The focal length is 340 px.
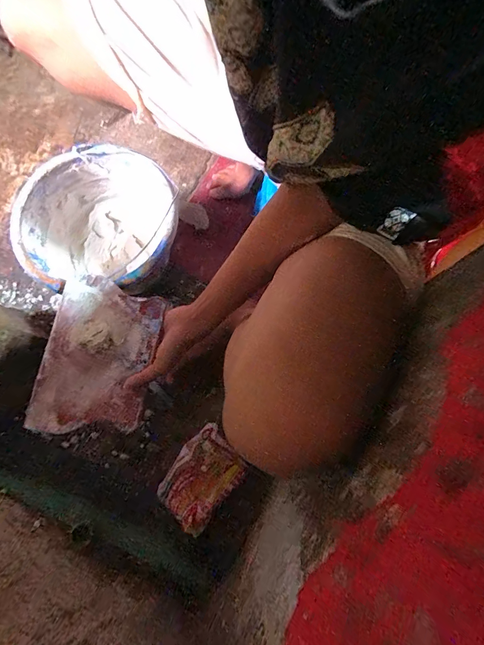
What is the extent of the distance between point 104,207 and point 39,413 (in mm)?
373

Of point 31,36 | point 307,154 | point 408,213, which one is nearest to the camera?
point 307,154

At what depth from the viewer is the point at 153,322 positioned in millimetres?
456

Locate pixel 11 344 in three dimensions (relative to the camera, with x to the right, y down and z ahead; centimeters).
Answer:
(-35.1, 3.3, 51.7)

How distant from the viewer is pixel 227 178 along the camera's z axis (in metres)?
0.681

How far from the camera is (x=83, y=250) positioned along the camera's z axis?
0.625 metres

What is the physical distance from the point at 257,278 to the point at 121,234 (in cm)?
34.0

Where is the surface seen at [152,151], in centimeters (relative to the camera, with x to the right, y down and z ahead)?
(-19.3, -36.8, 73.2)

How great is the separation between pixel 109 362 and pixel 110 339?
0.029 metres

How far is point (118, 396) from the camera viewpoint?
0.433 m

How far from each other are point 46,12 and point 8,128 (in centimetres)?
47.4

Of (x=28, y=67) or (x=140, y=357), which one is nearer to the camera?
(x=140, y=357)

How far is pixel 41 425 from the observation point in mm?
424

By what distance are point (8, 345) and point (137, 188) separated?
1.060 feet

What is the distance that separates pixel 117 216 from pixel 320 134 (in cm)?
48.6

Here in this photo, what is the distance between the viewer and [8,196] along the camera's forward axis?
0.744 meters

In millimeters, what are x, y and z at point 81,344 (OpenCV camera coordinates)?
(-206, 29, 439)

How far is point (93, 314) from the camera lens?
0.452 metres

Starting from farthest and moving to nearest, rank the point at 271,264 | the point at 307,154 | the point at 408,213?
1. the point at 271,264
2. the point at 408,213
3. the point at 307,154

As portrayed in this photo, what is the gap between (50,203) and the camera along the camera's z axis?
0.557m

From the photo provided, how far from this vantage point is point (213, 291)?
1.385ft

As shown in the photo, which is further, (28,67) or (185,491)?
(28,67)

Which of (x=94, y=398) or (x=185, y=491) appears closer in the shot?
(x=94, y=398)
